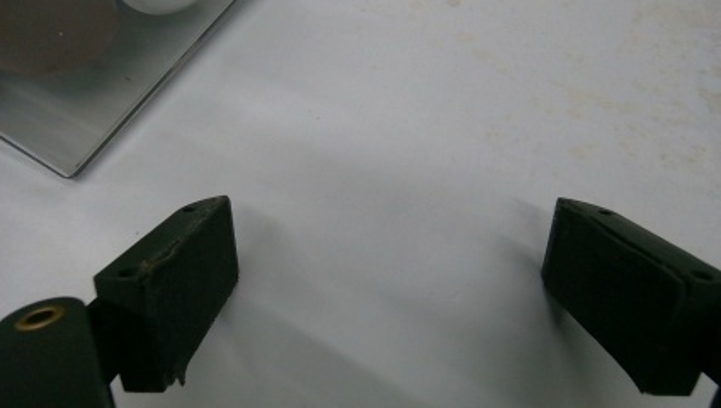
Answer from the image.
How far into the scene is the spot at pixel [594, 133], counting from the camera in cm? Answer in JSON.

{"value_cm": 14.4}

Tell me which of the spot at pixel [563, 342] and the spot at pixel [558, 50] is more distant from the lens. Answer in JSON.

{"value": "spot at pixel [558, 50]"}

Given the spot at pixel [643, 308] and the spot at pixel [475, 243], return the one closer to the camera. Answer in JSON.

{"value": "spot at pixel [643, 308]"}

Please report the distance between the lens and the spot at pixel [422, 209]. Answer in cm. Answer in JSON.

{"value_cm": 13.1}

What is the depth value of the spot at pixel [233, 102] in cm? Answer in JSON.

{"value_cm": 14.5}

